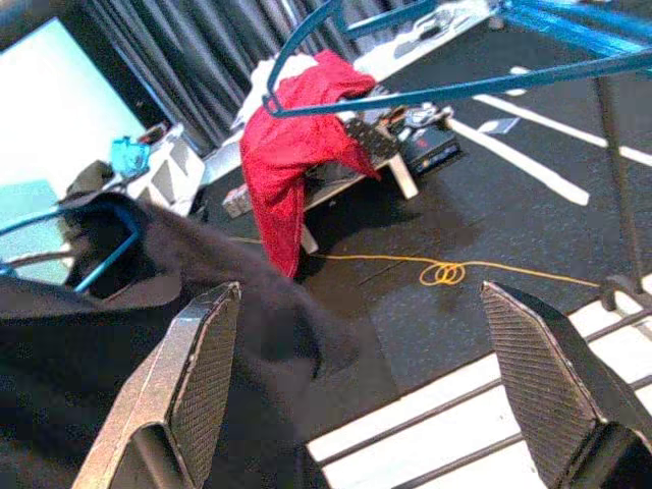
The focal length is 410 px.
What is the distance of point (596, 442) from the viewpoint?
0.068 metres

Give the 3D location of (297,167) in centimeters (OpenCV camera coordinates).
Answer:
(-9.0, -21.7, 123.7)

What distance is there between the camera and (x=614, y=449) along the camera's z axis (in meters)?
0.067

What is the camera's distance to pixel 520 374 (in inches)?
3.66

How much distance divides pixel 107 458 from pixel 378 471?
923 mm

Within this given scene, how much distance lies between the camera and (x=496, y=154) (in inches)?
57.21

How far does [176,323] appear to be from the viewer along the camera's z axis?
0.091 m

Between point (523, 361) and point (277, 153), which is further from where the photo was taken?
point (277, 153)

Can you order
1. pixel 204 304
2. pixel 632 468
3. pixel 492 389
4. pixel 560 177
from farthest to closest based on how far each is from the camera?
pixel 560 177, pixel 492 389, pixel 204 304, pixel 632 468

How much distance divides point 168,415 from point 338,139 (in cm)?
117.6

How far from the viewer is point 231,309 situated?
0.105 metres

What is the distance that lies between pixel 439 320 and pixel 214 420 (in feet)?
3.384

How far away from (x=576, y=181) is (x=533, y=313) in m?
1.270

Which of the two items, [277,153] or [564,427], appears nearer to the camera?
[564,427]

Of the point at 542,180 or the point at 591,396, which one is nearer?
the point at 591,396

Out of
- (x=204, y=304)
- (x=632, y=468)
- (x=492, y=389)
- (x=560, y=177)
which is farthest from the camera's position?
(x=560, y=177)

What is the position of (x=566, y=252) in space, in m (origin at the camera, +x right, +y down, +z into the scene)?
(0.582, 0.028, 1.017)

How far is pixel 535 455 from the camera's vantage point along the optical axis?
86 mm

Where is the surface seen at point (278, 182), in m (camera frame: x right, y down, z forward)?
(-0.151, -0.176, 1.265)

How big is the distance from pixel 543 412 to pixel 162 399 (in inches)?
2.80

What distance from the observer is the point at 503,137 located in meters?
1.510

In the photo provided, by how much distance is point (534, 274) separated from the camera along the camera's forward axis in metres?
1.017
